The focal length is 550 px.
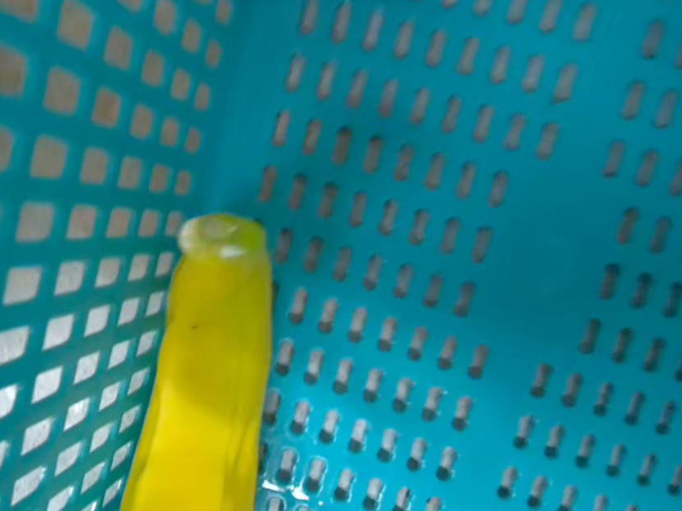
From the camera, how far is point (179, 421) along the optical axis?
0.14m

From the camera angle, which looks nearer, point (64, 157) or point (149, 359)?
point (64, 157)

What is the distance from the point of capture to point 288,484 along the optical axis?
0.17 meters

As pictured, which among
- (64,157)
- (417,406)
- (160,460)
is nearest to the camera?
(64,157)

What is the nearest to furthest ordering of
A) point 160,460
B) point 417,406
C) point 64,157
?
point 64,157, point 160,460, point 417,406

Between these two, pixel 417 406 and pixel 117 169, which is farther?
pixel 417 406

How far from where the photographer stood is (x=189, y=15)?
11.9cm

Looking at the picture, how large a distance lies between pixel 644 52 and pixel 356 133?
79 millimetres

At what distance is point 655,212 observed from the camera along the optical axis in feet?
0.55

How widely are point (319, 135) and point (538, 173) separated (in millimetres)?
61

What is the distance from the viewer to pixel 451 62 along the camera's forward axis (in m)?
0.16

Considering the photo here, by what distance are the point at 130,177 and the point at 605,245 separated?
13.0 centimetres

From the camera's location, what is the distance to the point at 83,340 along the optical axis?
0.372 feet

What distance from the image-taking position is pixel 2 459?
0.10m

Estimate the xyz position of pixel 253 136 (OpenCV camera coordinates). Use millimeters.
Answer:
(-27, -32, 156)

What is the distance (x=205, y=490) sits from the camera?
0.14 metres

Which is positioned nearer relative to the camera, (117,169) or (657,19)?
(117,169)

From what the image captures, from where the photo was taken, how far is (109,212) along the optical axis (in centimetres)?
10.9

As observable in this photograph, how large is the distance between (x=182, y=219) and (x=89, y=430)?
55mm

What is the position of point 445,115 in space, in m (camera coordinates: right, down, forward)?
(0.028, -0.037, 0.161)

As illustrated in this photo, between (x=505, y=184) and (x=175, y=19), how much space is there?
0.10m

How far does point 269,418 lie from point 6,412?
8.5cm

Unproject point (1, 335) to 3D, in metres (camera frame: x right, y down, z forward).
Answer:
(-0.059, 0.013, 0.087)
